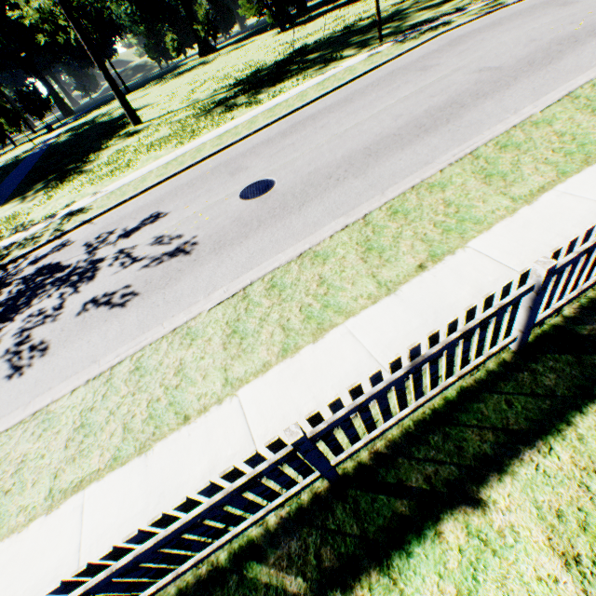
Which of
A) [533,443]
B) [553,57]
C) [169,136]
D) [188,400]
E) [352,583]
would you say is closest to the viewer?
[352,583]

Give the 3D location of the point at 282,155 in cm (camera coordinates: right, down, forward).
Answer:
(-50, -462, 970)

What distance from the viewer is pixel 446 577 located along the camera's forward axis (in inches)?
93.9

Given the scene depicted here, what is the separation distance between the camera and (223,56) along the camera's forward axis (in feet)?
150

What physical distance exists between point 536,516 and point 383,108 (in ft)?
35.3

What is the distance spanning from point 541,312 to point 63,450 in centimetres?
651

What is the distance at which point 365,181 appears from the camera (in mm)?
6965

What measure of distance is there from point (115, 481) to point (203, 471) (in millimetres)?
1253

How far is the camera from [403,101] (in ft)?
31.1

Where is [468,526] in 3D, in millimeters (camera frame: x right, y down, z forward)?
(1457, 1949, 2541)

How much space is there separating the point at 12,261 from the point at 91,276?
592 centimetres

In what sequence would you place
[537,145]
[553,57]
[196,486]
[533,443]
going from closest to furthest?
[533,443], [196,486], [537,145], [553,57]

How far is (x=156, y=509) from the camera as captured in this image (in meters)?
3.37

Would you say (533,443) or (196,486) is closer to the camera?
(533,443)

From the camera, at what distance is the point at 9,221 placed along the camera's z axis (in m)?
15.9

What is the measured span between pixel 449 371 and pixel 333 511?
1.79 m

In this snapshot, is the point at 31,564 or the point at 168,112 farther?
the point at 168,112

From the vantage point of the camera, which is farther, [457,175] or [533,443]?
[457,175]

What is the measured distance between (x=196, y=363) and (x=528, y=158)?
22.4 feet

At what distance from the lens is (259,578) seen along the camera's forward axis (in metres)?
2.75

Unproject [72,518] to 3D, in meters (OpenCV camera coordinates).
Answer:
(-2.75, 2.68, 3.62)

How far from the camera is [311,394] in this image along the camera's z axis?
3.71m

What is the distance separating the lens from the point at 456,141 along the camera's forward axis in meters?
6.86
